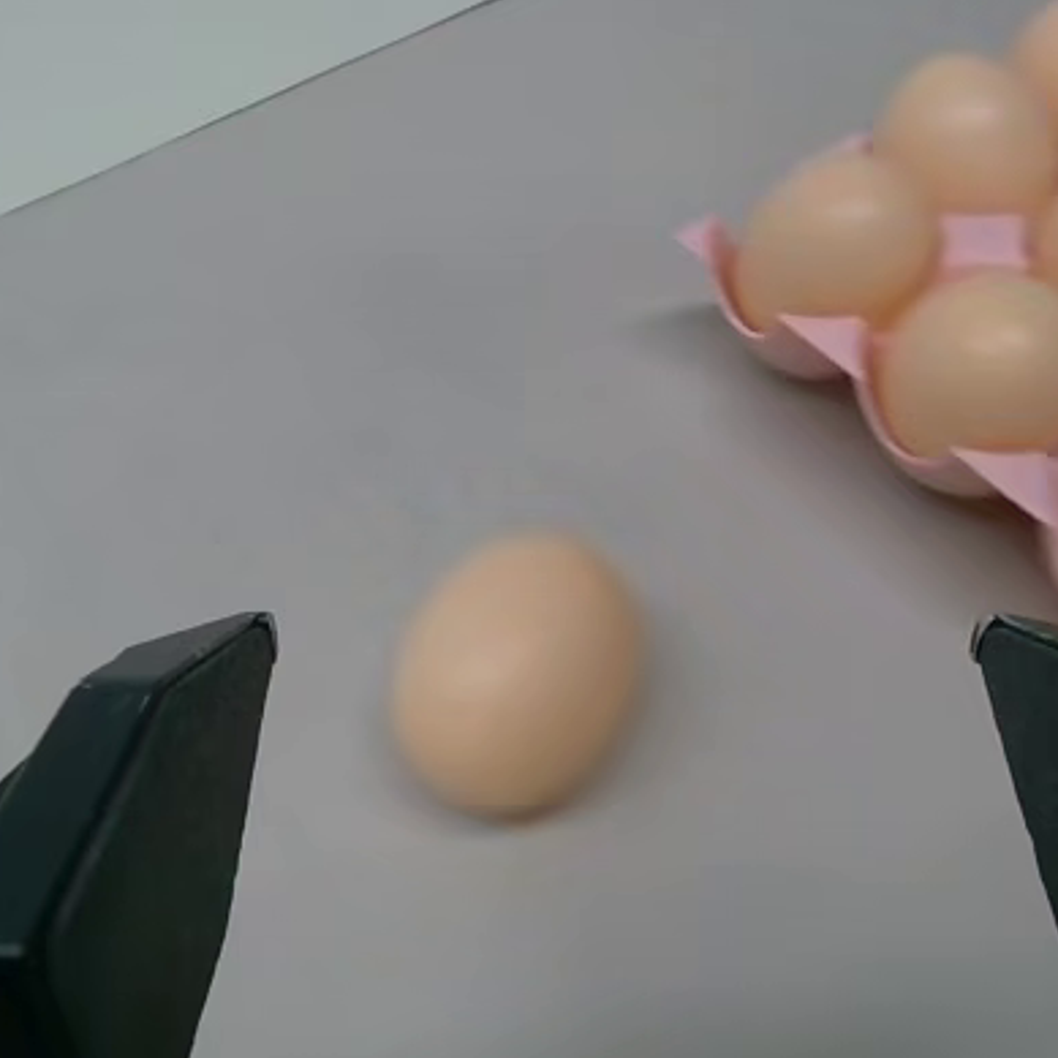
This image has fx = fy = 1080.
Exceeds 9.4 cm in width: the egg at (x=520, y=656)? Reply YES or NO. NO
